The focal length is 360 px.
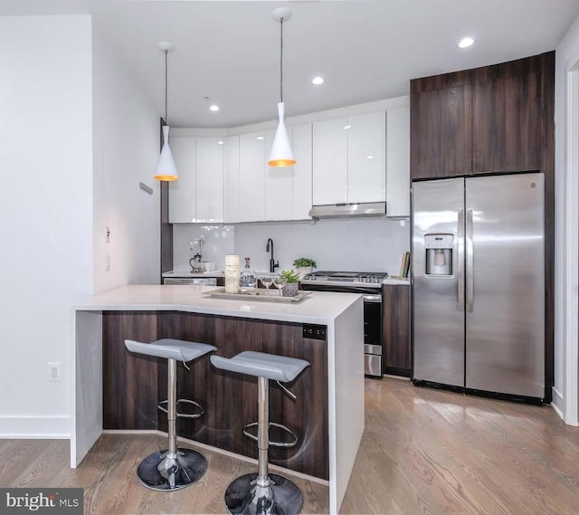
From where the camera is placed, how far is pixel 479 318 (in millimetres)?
2986

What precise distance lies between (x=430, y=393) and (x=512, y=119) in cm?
237

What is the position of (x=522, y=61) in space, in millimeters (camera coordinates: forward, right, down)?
(2881, 1868, -1574)

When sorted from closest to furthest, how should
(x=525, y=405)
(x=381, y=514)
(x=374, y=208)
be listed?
(x=381, y=514) < (x=525, y=405) < (x=374, y=208)

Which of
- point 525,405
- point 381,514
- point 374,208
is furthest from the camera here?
point 374,208

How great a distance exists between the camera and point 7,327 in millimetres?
2371

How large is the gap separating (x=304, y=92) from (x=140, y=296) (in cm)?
245

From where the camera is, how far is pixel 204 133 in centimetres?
442

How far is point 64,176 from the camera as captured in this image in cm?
237

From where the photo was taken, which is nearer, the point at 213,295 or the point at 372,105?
the point at 213,295

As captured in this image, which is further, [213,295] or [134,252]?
[134,252]

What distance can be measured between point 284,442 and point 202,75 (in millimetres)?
2952

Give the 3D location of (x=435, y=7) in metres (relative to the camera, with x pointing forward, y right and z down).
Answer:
(2.27, 0.92, -1.58)

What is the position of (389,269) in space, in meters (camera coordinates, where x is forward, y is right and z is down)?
(3.97, 1.10, 0.13)

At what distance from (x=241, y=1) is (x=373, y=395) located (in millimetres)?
3044

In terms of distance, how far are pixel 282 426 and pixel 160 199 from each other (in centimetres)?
298

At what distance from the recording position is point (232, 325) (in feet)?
6.97

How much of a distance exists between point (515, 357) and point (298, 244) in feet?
8.12

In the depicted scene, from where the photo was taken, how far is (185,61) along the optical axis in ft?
9.53

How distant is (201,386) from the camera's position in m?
2.25

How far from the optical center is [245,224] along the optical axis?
4.69 meters

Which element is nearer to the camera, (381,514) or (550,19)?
(381,514)

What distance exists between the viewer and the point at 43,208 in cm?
236
